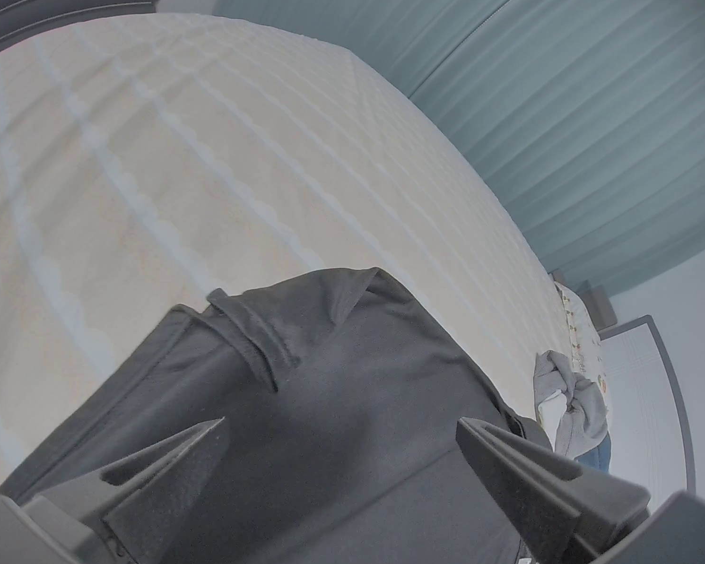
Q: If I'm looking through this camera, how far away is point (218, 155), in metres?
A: 0.189m from the camera.
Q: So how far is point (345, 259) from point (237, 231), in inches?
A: Approximately 3.7in.
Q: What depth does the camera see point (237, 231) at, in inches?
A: 6.7in from the camera.
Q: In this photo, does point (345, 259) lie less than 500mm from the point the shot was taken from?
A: Yes
